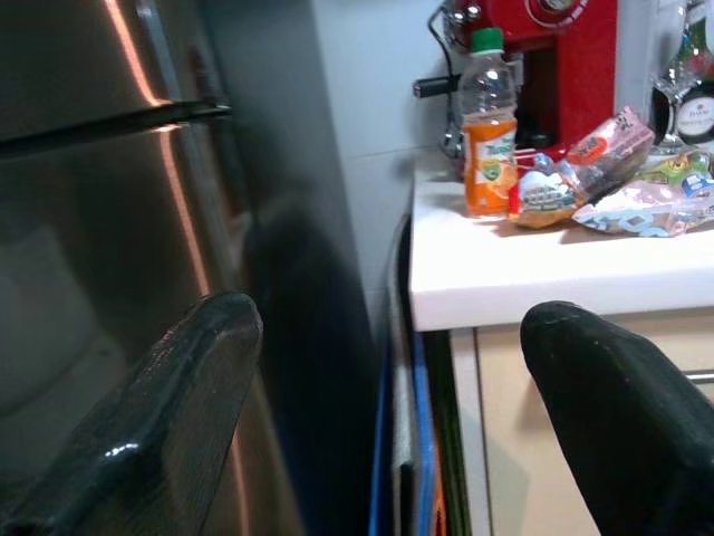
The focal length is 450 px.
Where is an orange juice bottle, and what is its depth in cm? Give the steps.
Position in the image: (486, 94)
Opposite edges: (462, 122), (515, 120)
Span in pixels = √((515 - 462)² + (122 - 120)²) = 53 px
True span ≈ 5.3 cm
Distance from the camera = focal length · true span / span in pixels = 450 · 5.3 / 53 = 45.0 cm
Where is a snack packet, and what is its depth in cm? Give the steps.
Position in the image: (667, 200)
Opposite edges: (637, 173), (662, 236)
Span in pixels = √((662 - 637)² + (236 - 173)²) = 68 px
True span ≈ 5.5 cm
Distance from the camera = focal length · true span / span in pixels = 450 · 5.5 / 68 = 36.4 cm
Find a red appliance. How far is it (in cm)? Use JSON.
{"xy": [566, 38], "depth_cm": 56.8}
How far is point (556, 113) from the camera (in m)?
0.615
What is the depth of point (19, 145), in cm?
30.0
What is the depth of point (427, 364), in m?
0.384
